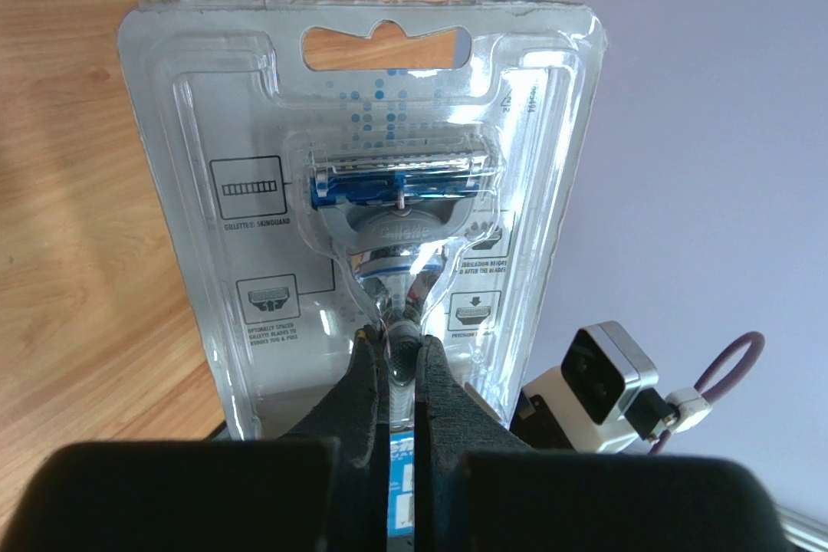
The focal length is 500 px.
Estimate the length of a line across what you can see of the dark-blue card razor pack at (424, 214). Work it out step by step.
Physical size ≈ 11.2 cm
Edge pixels: (167, 222), (564, 211)
Apparent size = √((564 − 167)² + (222 − 211)²) = 397 px
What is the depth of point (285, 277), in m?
0.140
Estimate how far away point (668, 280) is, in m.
0.626
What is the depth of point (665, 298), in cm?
63.8
